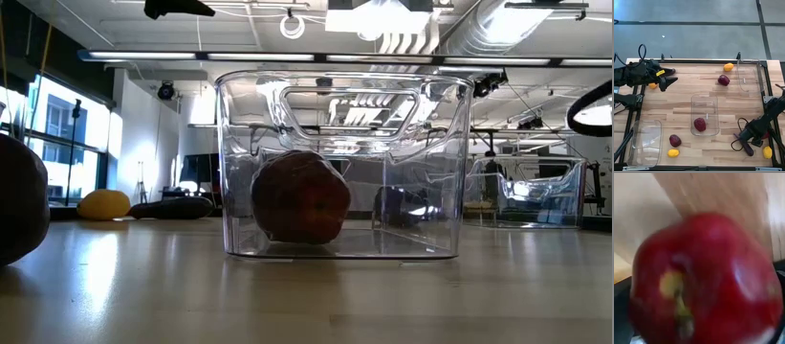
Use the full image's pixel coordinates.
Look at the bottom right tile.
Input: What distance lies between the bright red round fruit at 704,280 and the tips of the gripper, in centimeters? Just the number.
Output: 4.3
